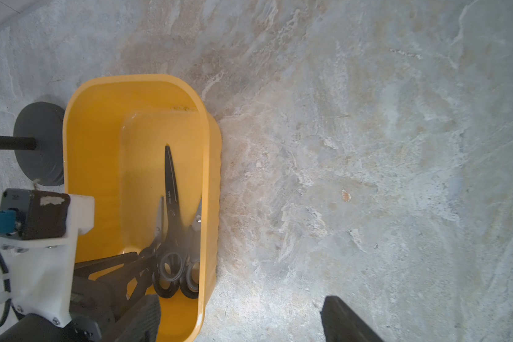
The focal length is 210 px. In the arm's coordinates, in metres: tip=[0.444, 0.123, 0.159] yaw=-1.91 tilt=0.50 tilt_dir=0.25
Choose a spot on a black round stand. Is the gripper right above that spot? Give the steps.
Black round stand: pixel (37, 140)
Going straight down, the gripper lands at: (277, 227)
Gap right in the image ≈ -0.339 m
Gap up in the image ≈ 0.099 m
Image right, in the arm's axes = (cos(yaw), sin(yaw)) = (cos(-1.91), sin(-1.91)) = (-0.333, -0.943)
Image up, in the arm's axes = (-sin(yaw), cos(yaw)) = (0.943, -0.333)
Move = gap right * image right + gap up * image up = -0.339 * (-0.333, -0.943) + 0.099 * (0.943, -0.333) = (0.206, 0.287) m
Target = tip + move = (0.444, 0.123) + (0.206, 0.287) = (0.650, 0.410) m
Length of the move = sqrt(0.206^2 + 0.287^2) = 0.353 m
Lined up (within 0.02 m)? 0.353 >= 0.02, so no
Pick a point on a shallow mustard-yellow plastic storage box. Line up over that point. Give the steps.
Shallow mustard-yellow plastic storage box: pixel (127, 114)
Going straight down, the gripper lands at: (277, 227)
Gap right in the image ≈ -0.188 m
Gap up in the image ≈ 0.124 m
Image right, in the arm's axes = (cos(yaw), sin(yaw)) = (cos(-1.91), sin(-1.91)) = (-0.333, -0.943)
Image up, in the arm's axes = (-sin(yaw), cos(yaw)) = (0.943, -0.333)
Move = gap right * image right + gap up * image up = -0.188 * (-0.333, -0.943) + 0.124 * (0.943, -0.333) = (0.180, 0.136) m
Target = tip + move = (0.444, 0.123) + (0.180, 0.136) = (0.624, 0.259) m
Length of the move = sqrt(0.180^2 + 0.136^2) = 0.226 m
Lined up before moving (within 0.02 m)? 0.226 >= 0.02, so no
